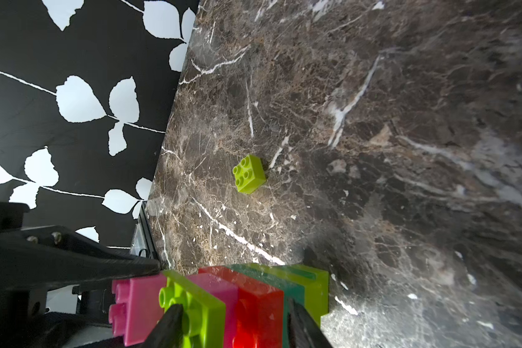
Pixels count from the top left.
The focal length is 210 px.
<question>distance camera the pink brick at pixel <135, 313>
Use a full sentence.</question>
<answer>Relative to the camera, the pink brick at pixel <135, 313> sits at a depth of 11.5 cm.</answer>
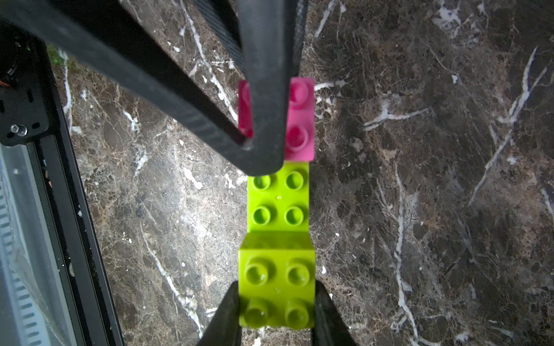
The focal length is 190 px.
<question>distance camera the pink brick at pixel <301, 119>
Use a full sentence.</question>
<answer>Relative to the camera, the pink brick at pixel <301, 119> sits at a depth of 7.7 cm.</answer>
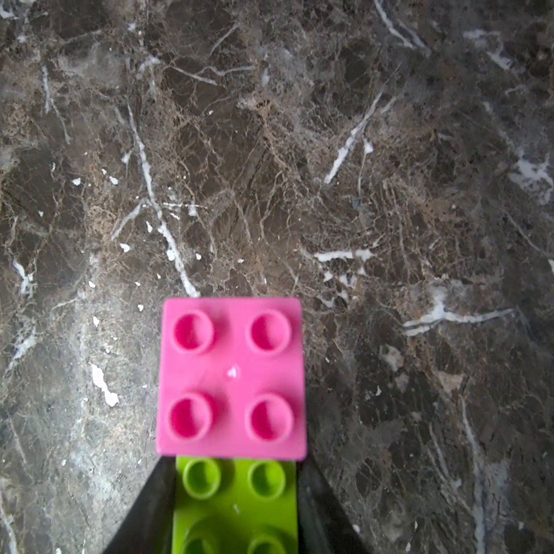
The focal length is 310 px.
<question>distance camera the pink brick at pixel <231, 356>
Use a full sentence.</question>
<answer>Relative to the camera, the pink brick at pixel <231, 356> sits at a depth of 6.8 cm.</answer>
